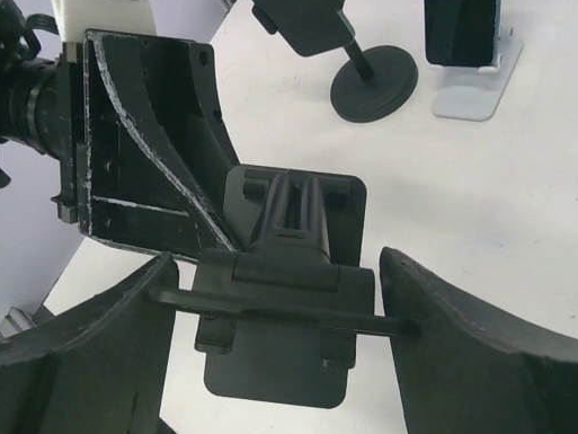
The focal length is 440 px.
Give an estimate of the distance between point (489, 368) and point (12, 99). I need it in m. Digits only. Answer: 0.269
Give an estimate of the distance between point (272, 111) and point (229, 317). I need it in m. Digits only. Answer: 0.559
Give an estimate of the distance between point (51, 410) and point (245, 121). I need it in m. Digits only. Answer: 0.616
